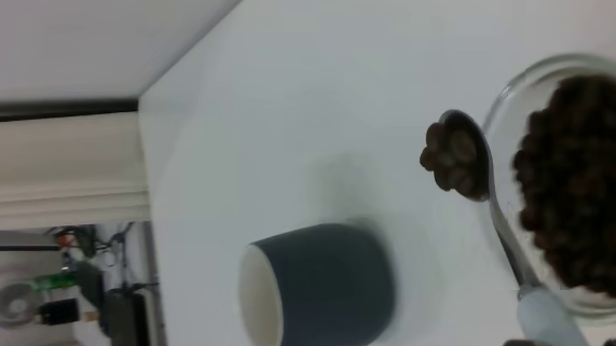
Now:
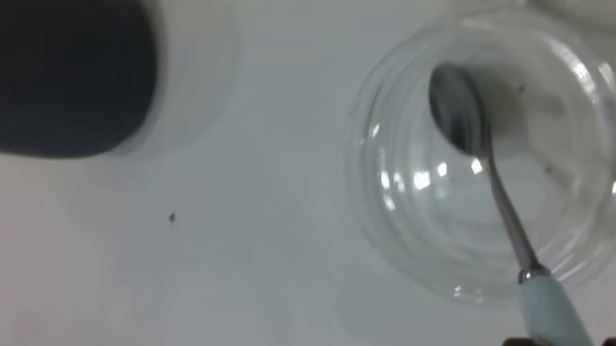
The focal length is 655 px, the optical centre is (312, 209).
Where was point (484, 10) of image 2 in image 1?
hidden
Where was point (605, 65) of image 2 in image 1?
out of view
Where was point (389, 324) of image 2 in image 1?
out of view
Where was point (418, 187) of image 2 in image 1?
out of view
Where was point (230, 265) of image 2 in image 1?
out of view
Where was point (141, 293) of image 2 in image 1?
out of view
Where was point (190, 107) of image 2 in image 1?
[420, 310]
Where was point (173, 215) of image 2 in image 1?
out of view
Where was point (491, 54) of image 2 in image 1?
hidden
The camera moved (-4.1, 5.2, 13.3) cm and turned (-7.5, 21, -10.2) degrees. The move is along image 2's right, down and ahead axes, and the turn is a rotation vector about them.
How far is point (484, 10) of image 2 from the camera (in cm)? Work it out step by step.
Match in image 1: hidden, so can't triangulate
Depth by eye ≈ 19.5 cm
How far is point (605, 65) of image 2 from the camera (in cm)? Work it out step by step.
Match in image 1: out of view, so can't triangulate
Depth by eye ≈ 17.3 cm
